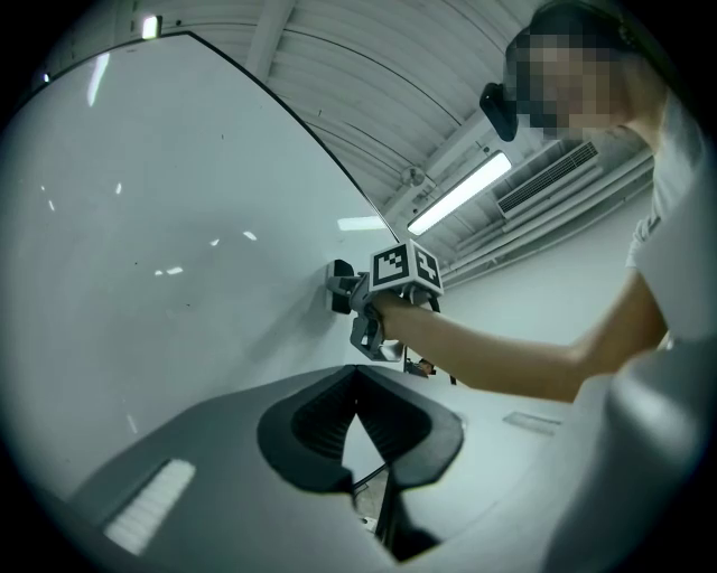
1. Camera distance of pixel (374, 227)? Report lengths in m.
0.550
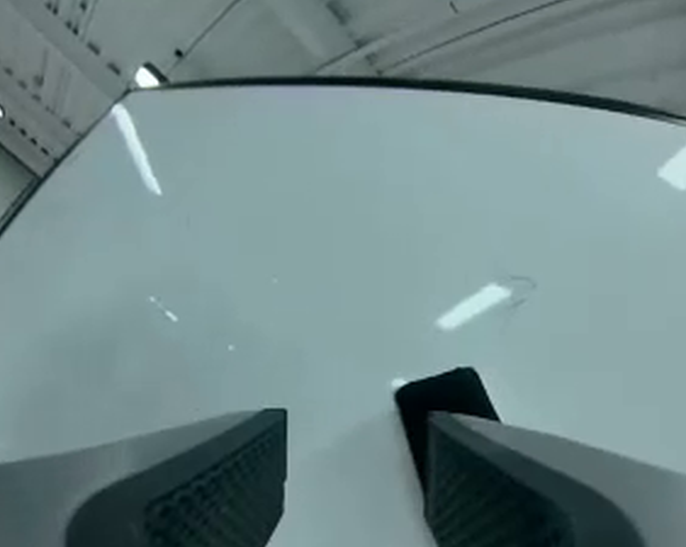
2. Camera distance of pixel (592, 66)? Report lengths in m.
1.158
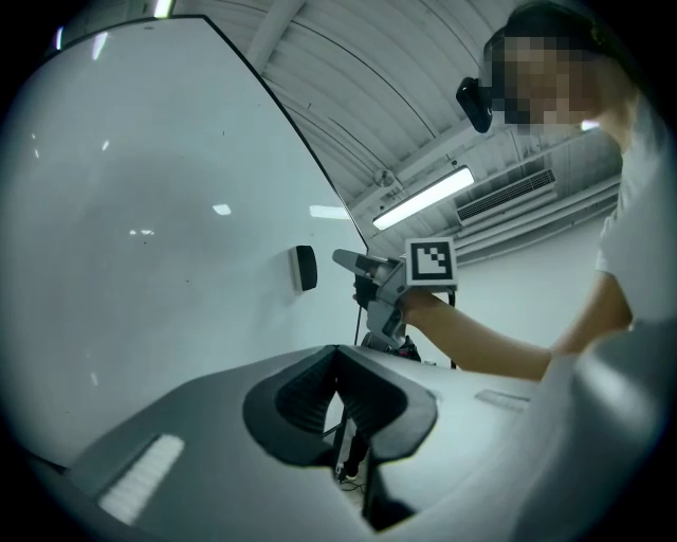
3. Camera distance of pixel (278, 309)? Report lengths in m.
0.324
